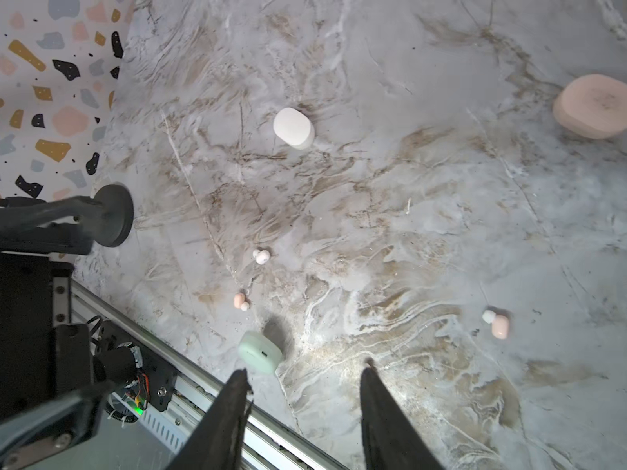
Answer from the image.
In the left-right direction, the pink earbud at [500, 326] is displaced from the claw by 0.198 m to the right.
For the fingertips to be even with the pink earbud at [500, 326], the arm must advance 0.130 m.
